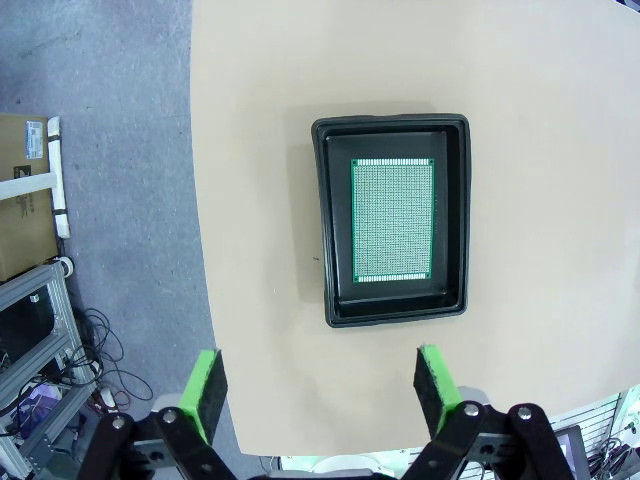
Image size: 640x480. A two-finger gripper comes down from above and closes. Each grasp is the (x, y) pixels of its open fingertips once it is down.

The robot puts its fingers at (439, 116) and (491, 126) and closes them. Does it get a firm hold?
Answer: No

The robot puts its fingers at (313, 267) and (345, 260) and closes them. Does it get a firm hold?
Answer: Yes

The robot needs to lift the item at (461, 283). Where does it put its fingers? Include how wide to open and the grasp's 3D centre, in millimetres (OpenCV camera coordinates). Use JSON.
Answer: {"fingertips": [[307, 236], [349, 238]], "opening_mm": 39, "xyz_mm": [8, -6, 334]}

